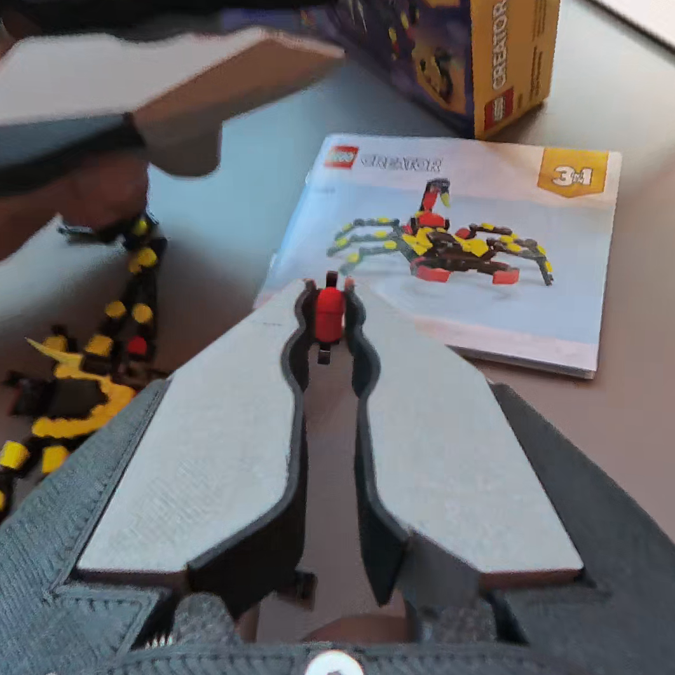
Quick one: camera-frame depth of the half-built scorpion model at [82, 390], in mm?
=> I'd estimate 203 mm.
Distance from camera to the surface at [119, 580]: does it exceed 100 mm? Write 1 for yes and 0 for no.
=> 0
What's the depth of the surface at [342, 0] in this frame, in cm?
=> The surface at [342, 0] sits about 25.4 cm away.
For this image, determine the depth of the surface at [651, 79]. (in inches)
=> Looks like 9.1 in.
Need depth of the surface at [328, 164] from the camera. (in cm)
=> Around 24.9 cm.
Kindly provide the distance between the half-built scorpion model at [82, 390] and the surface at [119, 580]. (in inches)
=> It's about 6.3 in.
